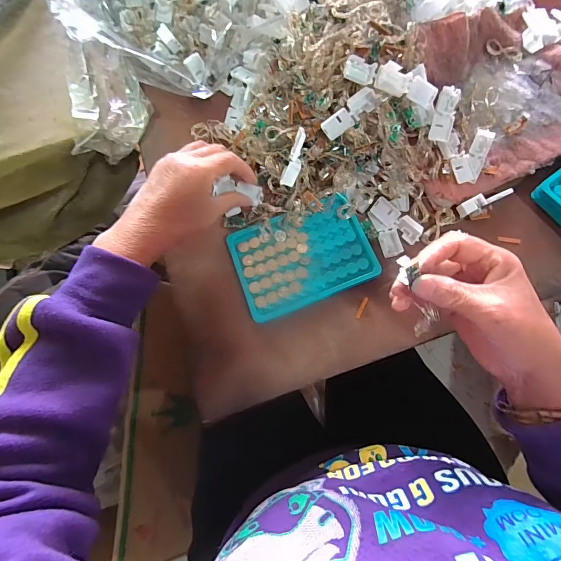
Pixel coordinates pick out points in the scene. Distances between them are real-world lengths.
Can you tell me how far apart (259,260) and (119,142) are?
0.232 m

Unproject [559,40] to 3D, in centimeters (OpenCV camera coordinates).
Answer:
(33.9, -29.2, 39.8)

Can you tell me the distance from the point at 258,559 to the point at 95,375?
15.9 cm

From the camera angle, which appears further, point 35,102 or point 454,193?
point 35,102

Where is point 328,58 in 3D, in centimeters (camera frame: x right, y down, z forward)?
(4.4, -20.2, 31.2)

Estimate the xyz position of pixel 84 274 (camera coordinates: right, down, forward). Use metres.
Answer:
(-0.146, -0.006, 0.285)

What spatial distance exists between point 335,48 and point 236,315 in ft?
0.867

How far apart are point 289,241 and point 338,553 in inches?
9.53

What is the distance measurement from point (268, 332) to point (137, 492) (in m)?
0.375

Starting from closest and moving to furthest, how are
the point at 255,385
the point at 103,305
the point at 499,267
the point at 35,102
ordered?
1. the point at 499,267
2. the point at 103,305
3. the point at 255,385
4. the point at 35,102

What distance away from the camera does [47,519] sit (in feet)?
0.768

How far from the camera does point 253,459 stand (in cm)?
54.2

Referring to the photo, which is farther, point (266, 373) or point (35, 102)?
point (35, 102)

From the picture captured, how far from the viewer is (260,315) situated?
346 millimetres

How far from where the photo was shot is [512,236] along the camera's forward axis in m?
0.358

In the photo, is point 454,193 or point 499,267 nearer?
point 499,267

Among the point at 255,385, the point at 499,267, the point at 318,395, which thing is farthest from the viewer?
the point at 318,395

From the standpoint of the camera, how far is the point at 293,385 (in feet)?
1.131

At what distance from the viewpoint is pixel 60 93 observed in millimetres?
415

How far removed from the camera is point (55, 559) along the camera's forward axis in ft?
0.720

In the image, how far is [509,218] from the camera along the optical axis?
1.188 feet

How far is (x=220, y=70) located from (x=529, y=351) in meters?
0.423

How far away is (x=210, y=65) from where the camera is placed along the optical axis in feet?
1.370
